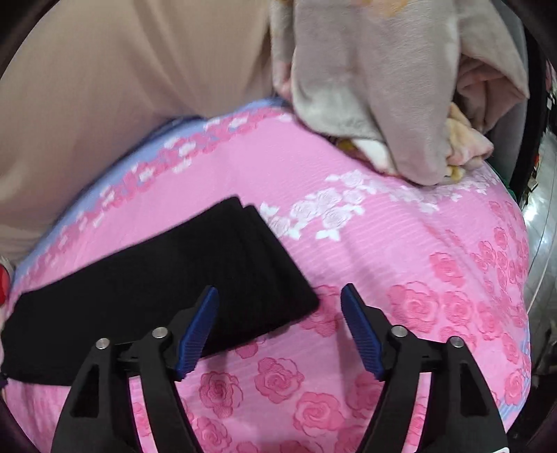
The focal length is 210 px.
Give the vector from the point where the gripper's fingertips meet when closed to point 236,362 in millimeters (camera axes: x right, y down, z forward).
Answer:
(-33, 53, 2)

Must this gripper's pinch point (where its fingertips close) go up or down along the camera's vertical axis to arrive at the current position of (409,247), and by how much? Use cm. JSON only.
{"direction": "up", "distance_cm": 2.5}

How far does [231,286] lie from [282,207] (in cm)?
9.9

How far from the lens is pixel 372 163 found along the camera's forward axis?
0.867 ft

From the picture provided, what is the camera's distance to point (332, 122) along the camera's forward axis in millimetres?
283

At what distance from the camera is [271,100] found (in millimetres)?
402

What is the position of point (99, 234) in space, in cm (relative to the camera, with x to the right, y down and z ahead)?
(-32.3, 0.0, 28.0)

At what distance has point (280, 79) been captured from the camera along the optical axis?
12.16 inches

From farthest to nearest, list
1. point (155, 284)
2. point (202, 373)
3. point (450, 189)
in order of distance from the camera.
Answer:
point (450, 189), point (155, 284), point (202, 373)

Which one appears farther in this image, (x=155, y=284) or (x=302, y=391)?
(x=155, y=284)

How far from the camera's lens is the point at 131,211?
0.957ft

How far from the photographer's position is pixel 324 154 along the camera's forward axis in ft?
0.900

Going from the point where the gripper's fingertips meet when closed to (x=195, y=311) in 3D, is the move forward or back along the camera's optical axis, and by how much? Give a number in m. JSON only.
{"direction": "back", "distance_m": 0.041}

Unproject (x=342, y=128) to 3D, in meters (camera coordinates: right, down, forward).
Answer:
(0.089, -0.154, 0.278)

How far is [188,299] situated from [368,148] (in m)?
0.283

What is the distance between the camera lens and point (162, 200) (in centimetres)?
28.6

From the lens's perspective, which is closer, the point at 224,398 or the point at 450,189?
the point at 224,398

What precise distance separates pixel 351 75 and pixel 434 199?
0.667 feet

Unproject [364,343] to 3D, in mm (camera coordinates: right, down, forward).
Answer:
(35, 47, 79)

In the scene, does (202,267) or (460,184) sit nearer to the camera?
(202,267)

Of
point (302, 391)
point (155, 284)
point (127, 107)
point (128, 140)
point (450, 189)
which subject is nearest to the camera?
point (302, 391)

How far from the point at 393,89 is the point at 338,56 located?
9.2cm

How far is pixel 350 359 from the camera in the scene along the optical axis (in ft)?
0.379

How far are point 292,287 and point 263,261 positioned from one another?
0.114 feet

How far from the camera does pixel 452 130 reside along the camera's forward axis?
0.631 feet

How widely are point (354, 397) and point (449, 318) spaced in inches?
3.61

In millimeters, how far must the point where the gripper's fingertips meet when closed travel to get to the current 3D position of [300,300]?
27
